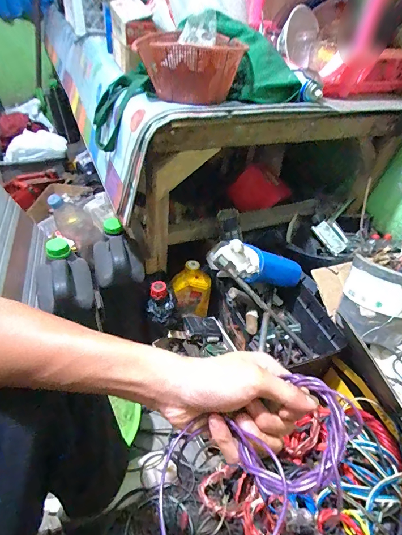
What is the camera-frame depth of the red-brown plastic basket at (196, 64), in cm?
61.6
